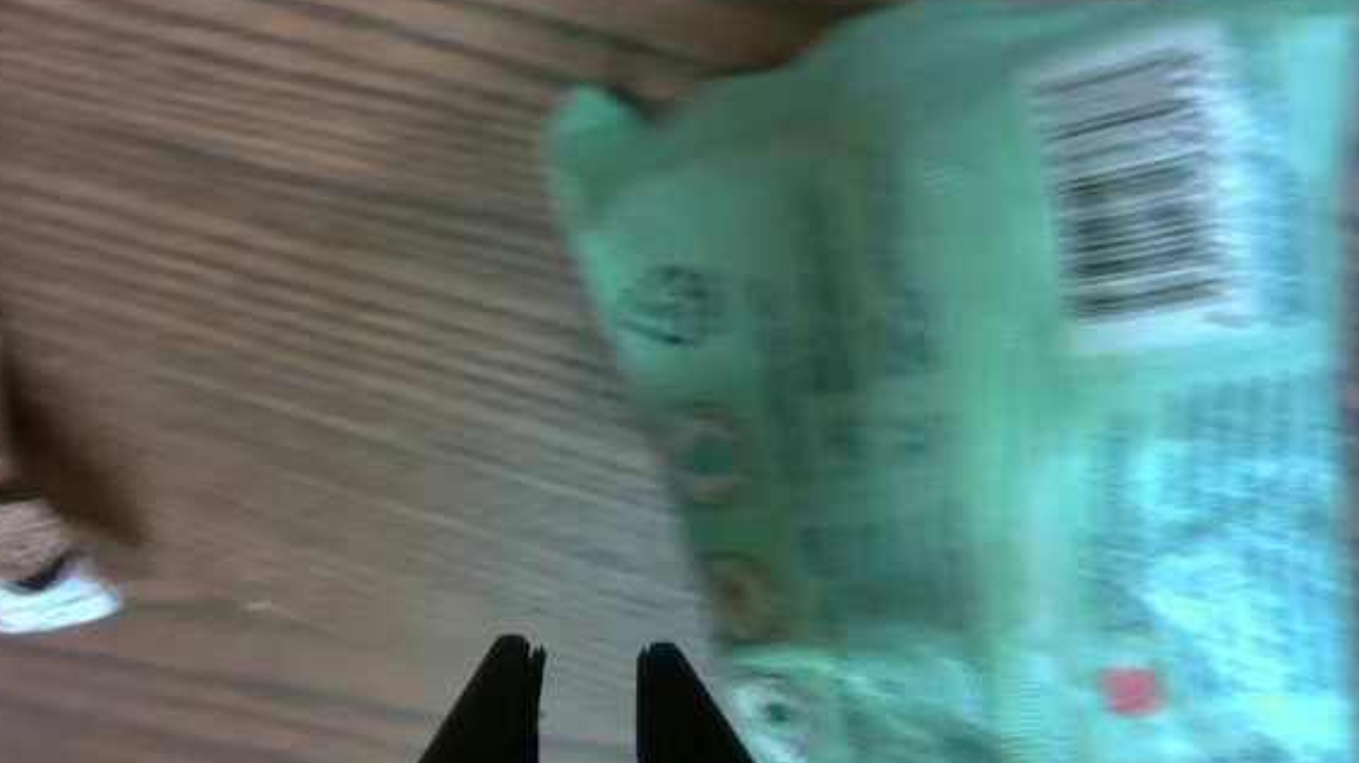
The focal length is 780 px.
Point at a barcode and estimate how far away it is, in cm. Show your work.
Position in the image: (1148, 140)
Edge pixels: (1125, 51), (1174, 339)
Span in pixels = sqrt((1174 - 1125)**2 + (339 - 51)**2) = 292 px
True span ~ 2.8 cm
Depth = focal length * true span / span in pixels = 780 * 2.8 / 292 = 7.5 cm
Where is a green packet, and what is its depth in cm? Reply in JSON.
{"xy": [978, 423], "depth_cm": 8.3}
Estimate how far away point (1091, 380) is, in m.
0.080
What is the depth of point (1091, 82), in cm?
7.3
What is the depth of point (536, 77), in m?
0.104
